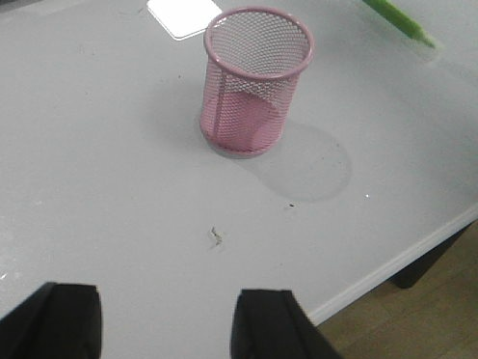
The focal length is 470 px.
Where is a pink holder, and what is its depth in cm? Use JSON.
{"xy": [258, 45], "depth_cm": 42.5}
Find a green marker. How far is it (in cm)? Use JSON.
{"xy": [414, 34], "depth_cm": 54.3}
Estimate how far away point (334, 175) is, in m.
0.439
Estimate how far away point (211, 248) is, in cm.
39.5
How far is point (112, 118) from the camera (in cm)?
46.8
